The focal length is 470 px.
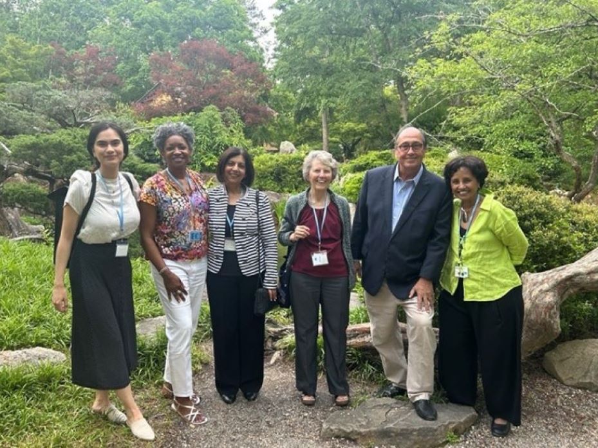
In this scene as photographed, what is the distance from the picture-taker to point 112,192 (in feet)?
8.23

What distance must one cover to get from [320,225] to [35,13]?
1084 inches

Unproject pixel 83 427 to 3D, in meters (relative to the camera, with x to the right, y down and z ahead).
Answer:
(-1.24, 1.17, 2.71)

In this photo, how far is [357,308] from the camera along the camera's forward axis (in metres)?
4.42

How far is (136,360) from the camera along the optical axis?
9.13 ft

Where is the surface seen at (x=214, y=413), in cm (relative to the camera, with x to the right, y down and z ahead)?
(-54, 121, 300)

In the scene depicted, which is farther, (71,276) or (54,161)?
(54,161)

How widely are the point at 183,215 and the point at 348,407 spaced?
5.33ft

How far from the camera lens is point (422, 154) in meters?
2.72

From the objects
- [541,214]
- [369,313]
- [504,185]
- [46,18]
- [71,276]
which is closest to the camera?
[71,276]

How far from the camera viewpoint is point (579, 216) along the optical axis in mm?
3877

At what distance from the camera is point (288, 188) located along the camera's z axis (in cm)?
1142

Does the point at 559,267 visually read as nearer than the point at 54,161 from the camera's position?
Yes

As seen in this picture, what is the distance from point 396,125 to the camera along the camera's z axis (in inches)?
625

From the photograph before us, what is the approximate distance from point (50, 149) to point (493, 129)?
729cm

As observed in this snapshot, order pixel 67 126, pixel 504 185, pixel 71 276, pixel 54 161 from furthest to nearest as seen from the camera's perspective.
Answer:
pixel 67 126 → pixel 54 161 → pixel 504 185 → pixel 71 276

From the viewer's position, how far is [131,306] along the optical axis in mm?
2712

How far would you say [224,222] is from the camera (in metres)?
2.84

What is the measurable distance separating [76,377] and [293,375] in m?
1.63

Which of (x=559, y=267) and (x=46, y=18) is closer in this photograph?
(x=559, y=267)

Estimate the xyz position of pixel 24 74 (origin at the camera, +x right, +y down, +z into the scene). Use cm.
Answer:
(-946, -517, 1620)

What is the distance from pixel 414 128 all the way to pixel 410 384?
1.53m

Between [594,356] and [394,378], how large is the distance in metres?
1.49
